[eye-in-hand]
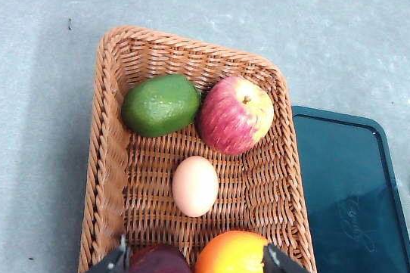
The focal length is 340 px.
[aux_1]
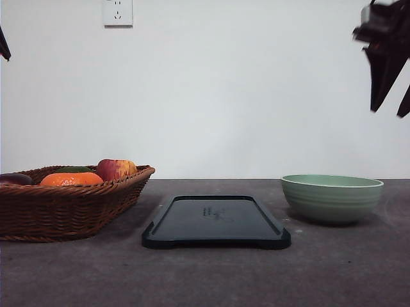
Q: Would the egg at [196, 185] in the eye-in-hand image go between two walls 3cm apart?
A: No
